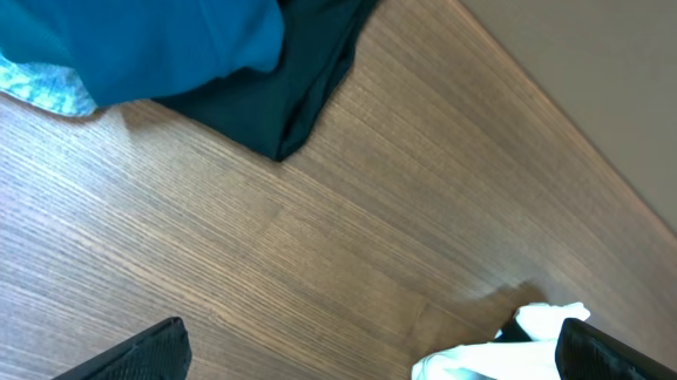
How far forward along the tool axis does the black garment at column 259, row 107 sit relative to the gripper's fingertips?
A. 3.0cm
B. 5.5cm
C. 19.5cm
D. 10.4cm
C.
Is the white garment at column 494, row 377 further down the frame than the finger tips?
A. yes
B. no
A.
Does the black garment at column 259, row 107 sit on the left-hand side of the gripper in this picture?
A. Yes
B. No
A.
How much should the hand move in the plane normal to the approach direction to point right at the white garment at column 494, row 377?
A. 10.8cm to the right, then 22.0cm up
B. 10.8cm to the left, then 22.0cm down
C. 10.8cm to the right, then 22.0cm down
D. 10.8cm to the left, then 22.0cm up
C.
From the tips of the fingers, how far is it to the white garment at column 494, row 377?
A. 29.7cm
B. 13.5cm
A.
